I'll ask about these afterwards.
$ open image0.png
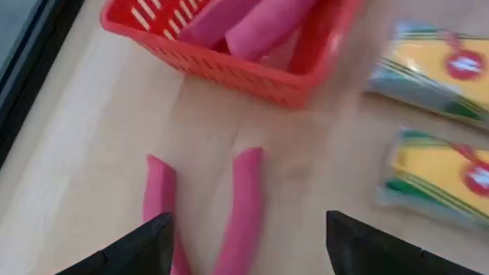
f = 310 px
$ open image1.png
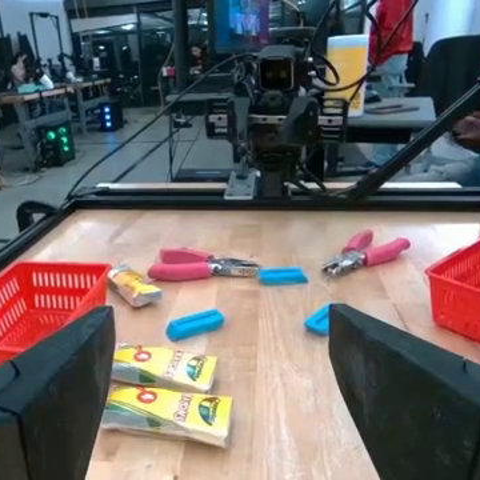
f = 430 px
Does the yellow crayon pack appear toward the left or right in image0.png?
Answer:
right
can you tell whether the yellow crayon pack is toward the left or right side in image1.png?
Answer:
left
